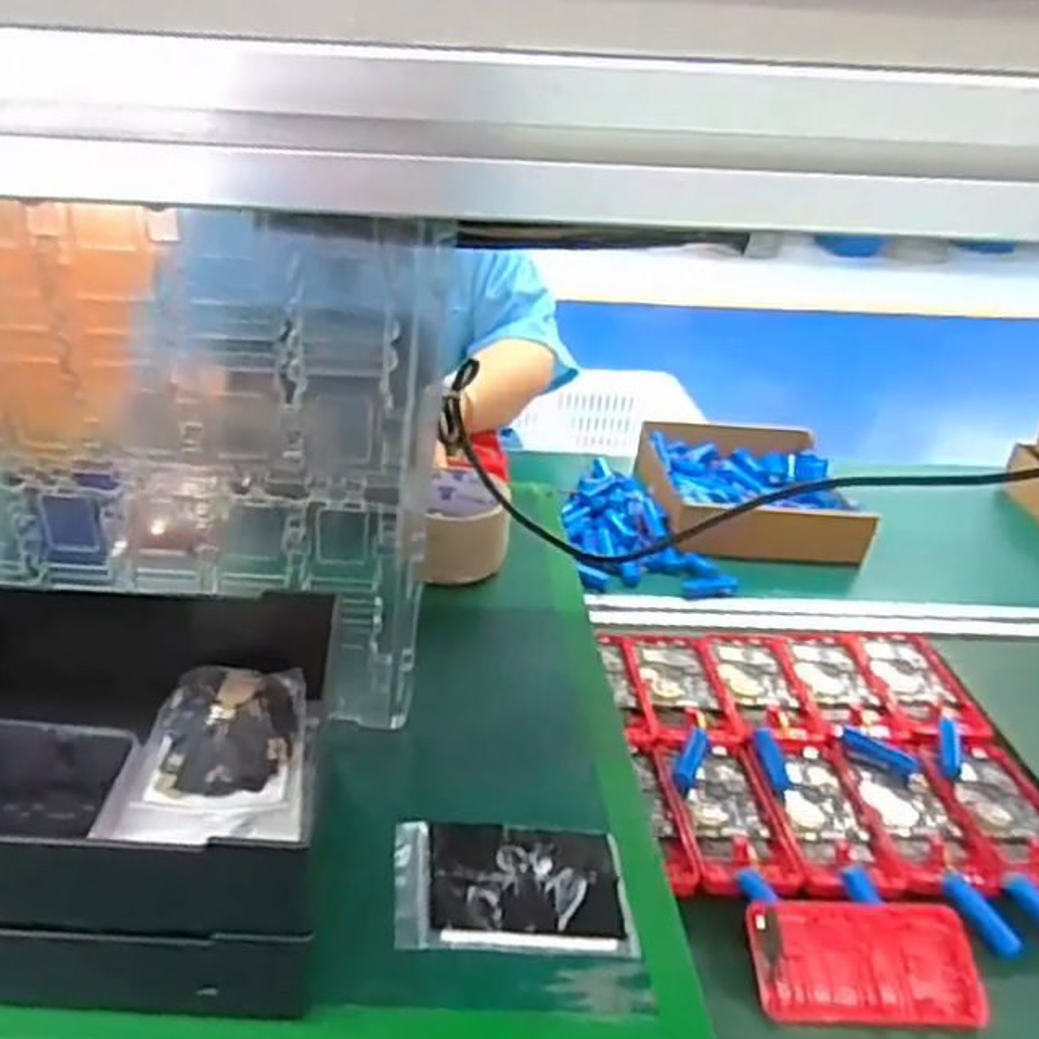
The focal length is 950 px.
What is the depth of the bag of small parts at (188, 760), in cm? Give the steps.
Endpoints: (90, 831), (301, 830)
Real size ≈ 9.8 cm
Size in the image = √((301 − 90)² + (831 − 830)²) = 211 px
Depth = focal length × real size ÷ size in the image = 950 × 9.8 ÷ 211 = 44.1 cm
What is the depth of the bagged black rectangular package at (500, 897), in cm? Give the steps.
Endpoints: (394, 885), (623, 893)
Real size ≈ 11.1 cm
Size in the image = √((623 − 394)² + (893 − 885)²) = 229 px
Depth = focal length × real size ÷ size in the image = 950 × 11.1 ÷ 229 = 46.0 cm
